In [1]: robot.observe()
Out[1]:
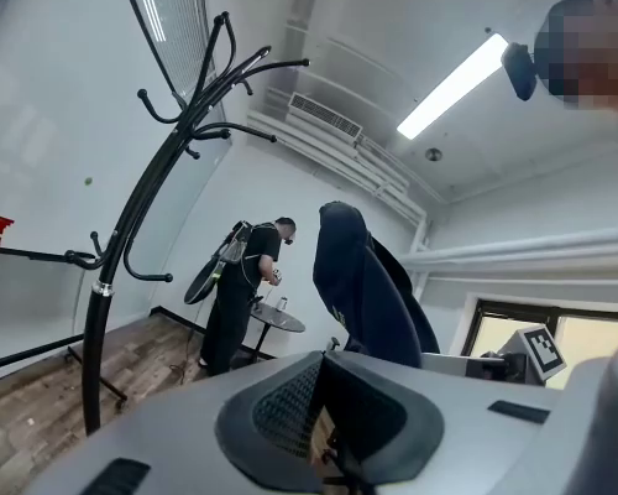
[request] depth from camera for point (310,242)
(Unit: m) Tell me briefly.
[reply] Point (310,242) is at a depth of 2.41 m.
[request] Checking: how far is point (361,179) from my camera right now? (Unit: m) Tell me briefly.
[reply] The camera sees point (361,179) at a depth of 2.35 m.
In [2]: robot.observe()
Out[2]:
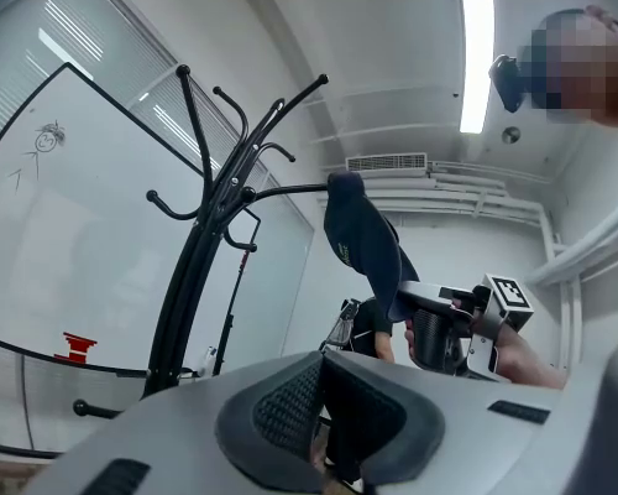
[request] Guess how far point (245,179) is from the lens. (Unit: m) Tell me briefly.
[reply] The photo places point (245,179) at a depth of 0.35 m.
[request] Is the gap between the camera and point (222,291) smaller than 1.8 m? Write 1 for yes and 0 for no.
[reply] 1
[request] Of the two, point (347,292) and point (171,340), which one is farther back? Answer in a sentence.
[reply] Given point (347,292) and point (171,340), the farther one from the lens is point (347,292).
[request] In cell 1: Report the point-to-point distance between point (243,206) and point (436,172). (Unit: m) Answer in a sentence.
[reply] The vector from point (243,206) to point (436,172) has a length of 2.69 m.
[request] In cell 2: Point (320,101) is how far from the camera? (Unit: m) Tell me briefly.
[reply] Point (320,101) has a depth from the camera of 1.80 m.
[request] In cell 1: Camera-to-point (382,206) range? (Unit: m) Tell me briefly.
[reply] Looking through the camera, point (382,206) is about 2.70 m away.
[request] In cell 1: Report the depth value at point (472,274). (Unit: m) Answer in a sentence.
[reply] From the look of it, point (472,274) is 1.67 m from the camera.
